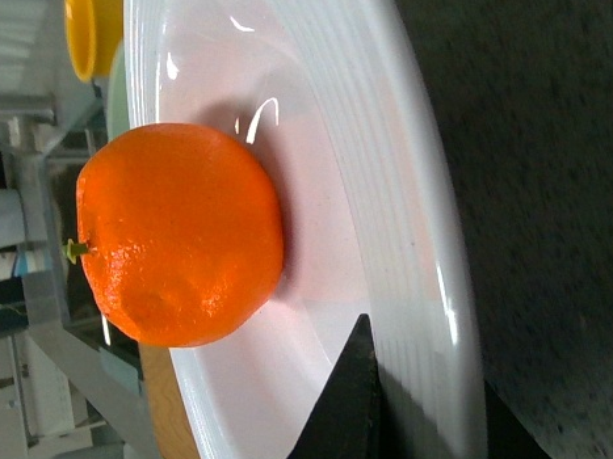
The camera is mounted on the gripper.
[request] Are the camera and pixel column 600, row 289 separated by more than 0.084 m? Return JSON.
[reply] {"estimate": true}
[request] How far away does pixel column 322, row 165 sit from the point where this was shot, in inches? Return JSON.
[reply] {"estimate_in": 6.0}
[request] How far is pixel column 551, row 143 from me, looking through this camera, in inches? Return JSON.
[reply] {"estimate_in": 6.1}
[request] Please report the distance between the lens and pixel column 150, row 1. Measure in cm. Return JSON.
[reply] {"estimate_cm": 18.2}
